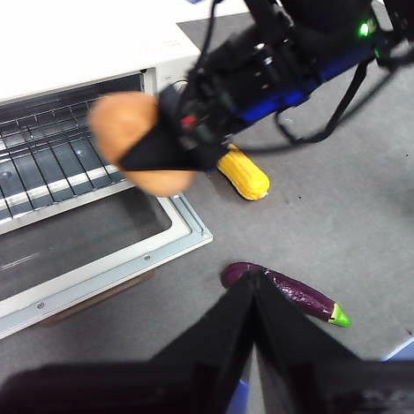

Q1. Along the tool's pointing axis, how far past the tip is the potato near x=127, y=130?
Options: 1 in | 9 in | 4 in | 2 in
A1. 9 in

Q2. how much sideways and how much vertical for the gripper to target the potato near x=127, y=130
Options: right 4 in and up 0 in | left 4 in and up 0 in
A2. left 4 in and up 0 in

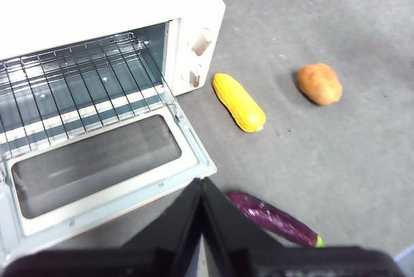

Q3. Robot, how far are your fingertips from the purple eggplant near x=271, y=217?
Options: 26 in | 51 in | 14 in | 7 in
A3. 14 in

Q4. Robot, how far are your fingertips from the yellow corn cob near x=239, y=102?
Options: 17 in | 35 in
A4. 17 in

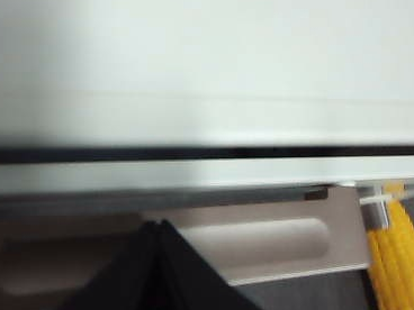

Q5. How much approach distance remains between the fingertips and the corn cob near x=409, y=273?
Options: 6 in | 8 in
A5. 8 in

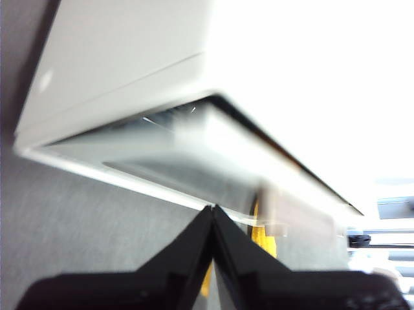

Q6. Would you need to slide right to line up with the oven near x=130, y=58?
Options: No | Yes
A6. No

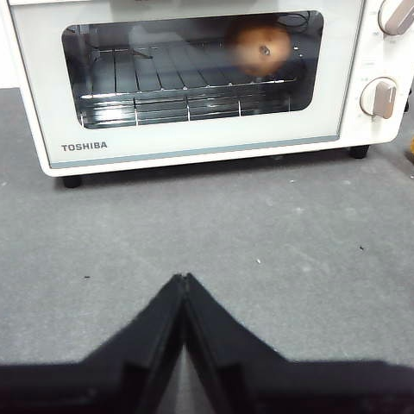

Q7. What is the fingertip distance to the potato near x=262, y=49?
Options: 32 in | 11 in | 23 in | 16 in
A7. 11 in

